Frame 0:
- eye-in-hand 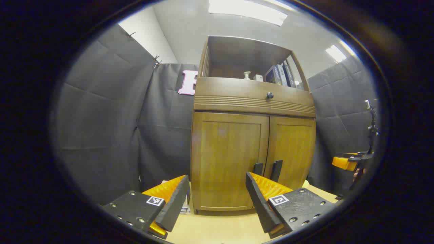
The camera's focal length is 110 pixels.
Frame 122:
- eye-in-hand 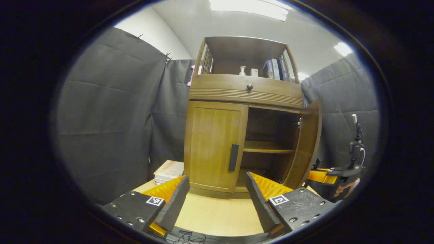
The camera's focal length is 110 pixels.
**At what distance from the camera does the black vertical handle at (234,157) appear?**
36.5 centimeters.

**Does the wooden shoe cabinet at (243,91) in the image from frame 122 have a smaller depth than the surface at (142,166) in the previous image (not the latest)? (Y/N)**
Y.

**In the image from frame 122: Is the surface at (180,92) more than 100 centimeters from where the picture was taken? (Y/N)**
N.

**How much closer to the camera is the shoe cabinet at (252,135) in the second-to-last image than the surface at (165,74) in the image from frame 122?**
50.0 centimeters.

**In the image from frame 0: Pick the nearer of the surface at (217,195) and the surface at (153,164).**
The surface at (217,195).

